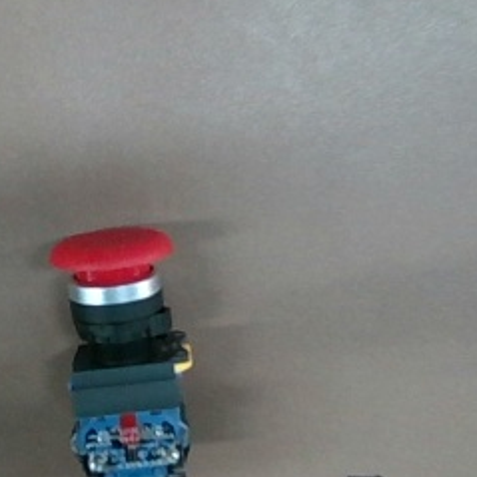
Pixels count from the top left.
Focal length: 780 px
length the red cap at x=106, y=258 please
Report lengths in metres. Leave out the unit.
0.037
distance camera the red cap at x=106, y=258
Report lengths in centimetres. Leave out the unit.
23.0
